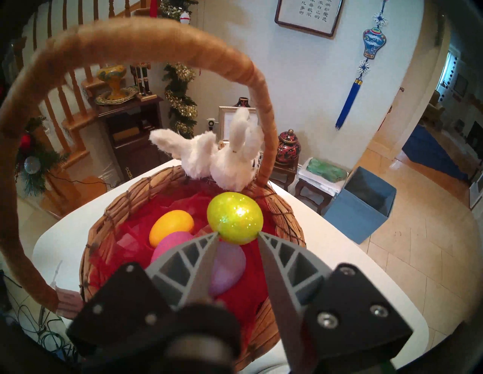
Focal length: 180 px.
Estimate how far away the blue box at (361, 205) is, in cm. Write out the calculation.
Actual size ≈ 32.6 cm
Endpoints: (341, 190), (384, 222)
Size in pixels = √((384 − 341)² + (222 − 190)²) = 54 px
Distance = focal length × actual size / size in pixels = 180 × 32.6 / 54 = 108.7 cm
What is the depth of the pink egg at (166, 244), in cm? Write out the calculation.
Actual size ≈ 3.3 cm
Endpoints: (153, 252), (188, 232)
Size in pixels = √((188 − 153)² + (252 − 232)²) = 40 px
Distance = focal length × actual size / size in pixels = 180 × 3.3 / 40 = 14.8 cm
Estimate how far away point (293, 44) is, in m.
1.029
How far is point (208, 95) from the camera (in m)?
1.357
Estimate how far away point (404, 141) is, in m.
1.935
